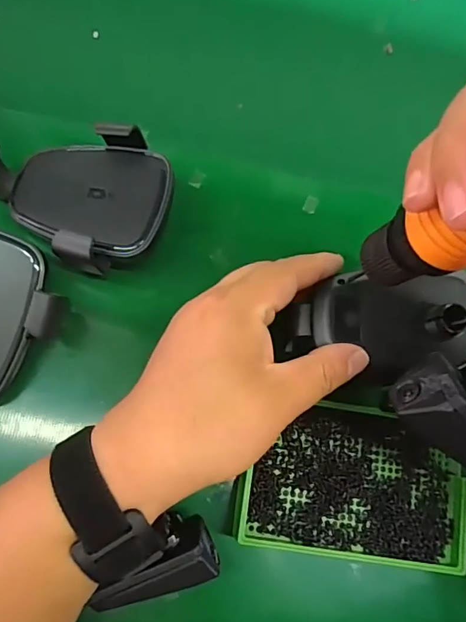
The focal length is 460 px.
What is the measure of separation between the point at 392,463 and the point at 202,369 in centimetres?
15.6

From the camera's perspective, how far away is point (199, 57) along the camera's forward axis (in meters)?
0.478

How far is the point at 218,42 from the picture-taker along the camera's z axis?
1.562 feet

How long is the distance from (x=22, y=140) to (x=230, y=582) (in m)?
0.323

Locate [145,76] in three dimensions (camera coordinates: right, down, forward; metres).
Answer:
(-0.085, -0.222, 0.469)

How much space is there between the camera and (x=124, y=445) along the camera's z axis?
19.6 cm

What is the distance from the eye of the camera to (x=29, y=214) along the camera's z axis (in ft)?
0.959

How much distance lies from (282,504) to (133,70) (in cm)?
41.5

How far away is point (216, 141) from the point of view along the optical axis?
50.5 cm

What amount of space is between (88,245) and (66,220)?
32mm

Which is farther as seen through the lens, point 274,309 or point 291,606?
point 291,606

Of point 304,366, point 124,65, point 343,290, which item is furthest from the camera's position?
point 124,65

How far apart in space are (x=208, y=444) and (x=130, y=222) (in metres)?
0.149

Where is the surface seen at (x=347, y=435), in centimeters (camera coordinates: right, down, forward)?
(7.2, 7.9, 28.3)

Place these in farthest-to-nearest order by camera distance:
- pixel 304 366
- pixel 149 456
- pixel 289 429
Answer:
1. pixel 289 429
2. pixel 304 366
3. pixel 149 456

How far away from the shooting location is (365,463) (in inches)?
10.97

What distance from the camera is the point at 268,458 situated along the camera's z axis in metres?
0.272

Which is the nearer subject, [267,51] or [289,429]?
[289,429]

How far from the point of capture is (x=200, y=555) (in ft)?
0.726

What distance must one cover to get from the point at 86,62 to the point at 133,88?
0.046 meters

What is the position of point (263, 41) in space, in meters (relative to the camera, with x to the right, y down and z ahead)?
(0.028, -0.256, 0.479)

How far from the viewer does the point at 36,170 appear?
298 mm

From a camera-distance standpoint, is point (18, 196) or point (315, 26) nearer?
point (18, 196)
